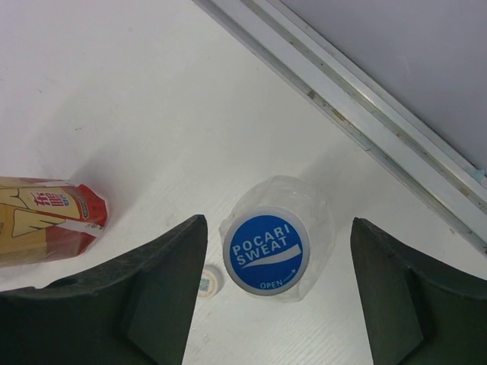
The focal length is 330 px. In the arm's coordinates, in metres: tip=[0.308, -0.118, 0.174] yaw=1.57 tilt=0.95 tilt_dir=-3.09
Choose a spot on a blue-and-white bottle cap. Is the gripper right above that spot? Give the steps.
Blue-and-white bottle cap: pixel (265, 245)
Where the gripper would land: (277, 222)
Gap right in the image ≈ 0.000 m
Gap up in the image ≈ -0.006 m
Image right, in the arm's axes = (cos(yaw), sin(yaw)) = (cos(1.57), sin(1.57)) = (0.001, 1.000)
Image up, in the arm's axes = (-sin(yaw), cos(yaw)) = (-1.000, 0.001)
Move = gap right × image right + gap up × image up = 0.000 × (0.001, 1.000) + (-0.006) × (-1.000, 0.001) = (0.006, 0.000) m
Goal = tip + move = (0.308, -0.118) + (0.006, 0.000) = (0.314, -0.118) m
Distance to move = √(0.006² + 0.000²) = 0.006 m
Lined up (within 0.02 m)? 0.006 < 0.02, so yes
